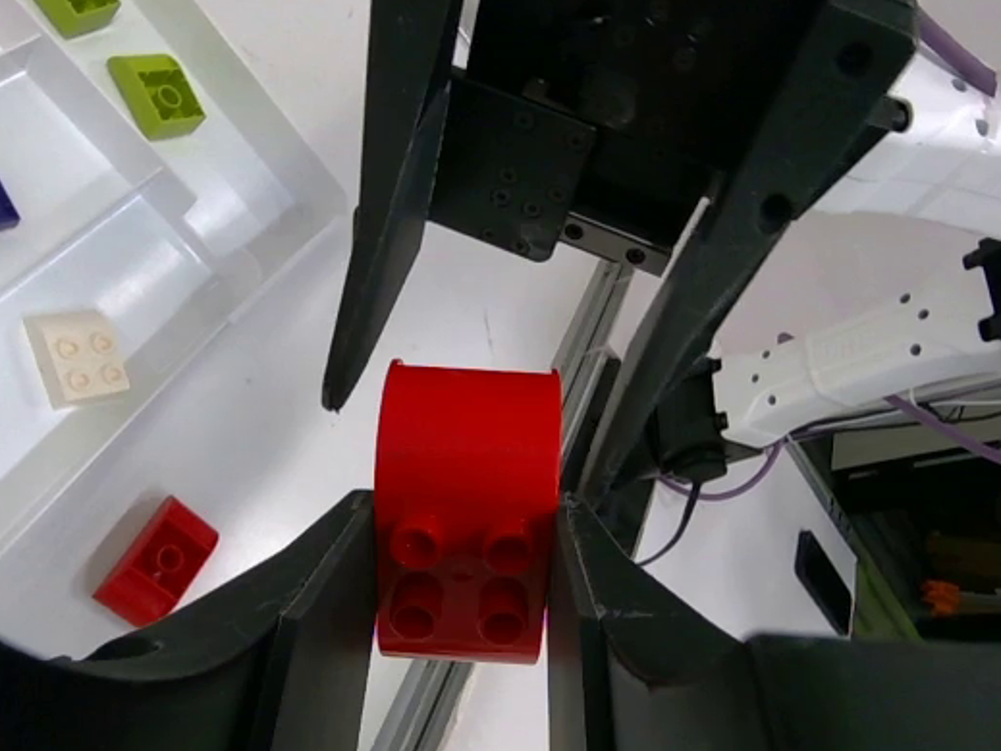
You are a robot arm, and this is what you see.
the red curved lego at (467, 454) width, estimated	31 millimetres.
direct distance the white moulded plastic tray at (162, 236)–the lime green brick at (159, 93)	81 millimetres.
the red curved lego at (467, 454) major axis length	53 millimetres.
